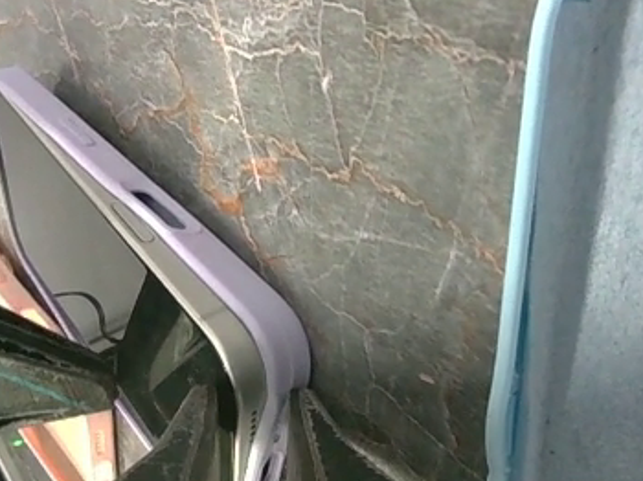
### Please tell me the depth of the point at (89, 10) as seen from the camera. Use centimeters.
18.9 cm

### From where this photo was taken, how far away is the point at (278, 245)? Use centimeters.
14.7 cm

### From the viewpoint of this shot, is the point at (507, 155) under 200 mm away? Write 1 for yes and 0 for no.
1

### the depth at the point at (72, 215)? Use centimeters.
20.0 cm

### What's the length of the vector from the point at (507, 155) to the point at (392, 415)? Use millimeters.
55 mm

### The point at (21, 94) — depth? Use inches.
7.9 in

